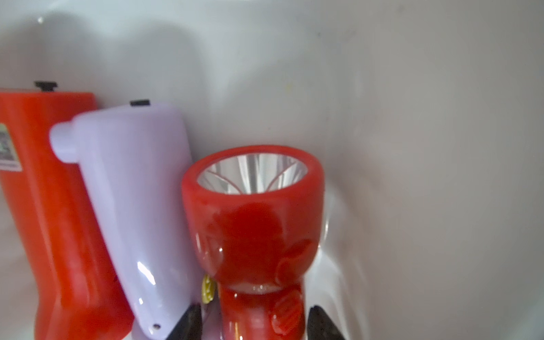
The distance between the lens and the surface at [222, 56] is 0.082m.
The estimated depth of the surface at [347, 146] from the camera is 0.092m.
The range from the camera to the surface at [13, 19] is 0.080m.
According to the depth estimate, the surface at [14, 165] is 0.071m from the camera.
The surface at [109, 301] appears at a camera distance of 0.092m.
